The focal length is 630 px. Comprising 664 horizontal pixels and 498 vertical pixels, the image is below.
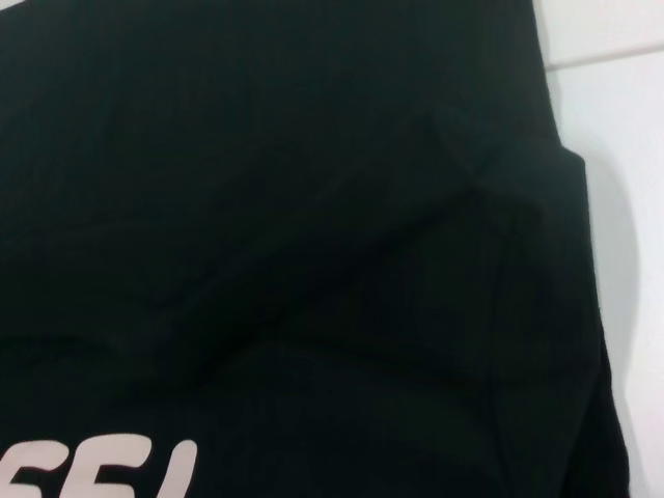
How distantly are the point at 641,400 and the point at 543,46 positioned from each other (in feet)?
0.557

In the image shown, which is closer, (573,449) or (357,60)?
(573,449)

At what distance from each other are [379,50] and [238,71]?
0.083 metres

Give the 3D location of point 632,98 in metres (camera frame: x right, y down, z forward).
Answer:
(0.124, -0.064, 0.268)

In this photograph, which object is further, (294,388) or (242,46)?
(242,46)

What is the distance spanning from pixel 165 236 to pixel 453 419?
169mm

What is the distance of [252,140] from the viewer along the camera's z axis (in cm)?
33.0

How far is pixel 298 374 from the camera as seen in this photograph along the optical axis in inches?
9.68

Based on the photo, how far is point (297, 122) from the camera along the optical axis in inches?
12.88

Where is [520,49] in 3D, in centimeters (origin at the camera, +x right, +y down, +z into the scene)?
(8.7, -9.6, 30.2)

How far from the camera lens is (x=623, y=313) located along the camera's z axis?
0.231 meters

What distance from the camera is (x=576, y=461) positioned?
0.211 meters

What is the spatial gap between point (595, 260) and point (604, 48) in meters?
0.105

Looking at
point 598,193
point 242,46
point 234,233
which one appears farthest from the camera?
point 242,46

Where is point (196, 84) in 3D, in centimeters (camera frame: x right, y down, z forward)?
(-8.2, -9.6, 36.3)

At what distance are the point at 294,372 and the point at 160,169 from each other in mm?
155

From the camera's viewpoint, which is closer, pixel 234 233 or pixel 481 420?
pixel 481 420

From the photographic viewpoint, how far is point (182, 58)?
0.375m

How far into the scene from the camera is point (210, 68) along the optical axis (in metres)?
0.365

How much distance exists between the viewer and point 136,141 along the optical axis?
35.9cm

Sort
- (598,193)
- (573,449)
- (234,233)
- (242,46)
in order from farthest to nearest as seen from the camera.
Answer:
(242,46) → (234,233) → (598,193) → (573,449)

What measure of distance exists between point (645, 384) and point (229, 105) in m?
0.246

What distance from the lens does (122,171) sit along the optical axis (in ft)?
1.154
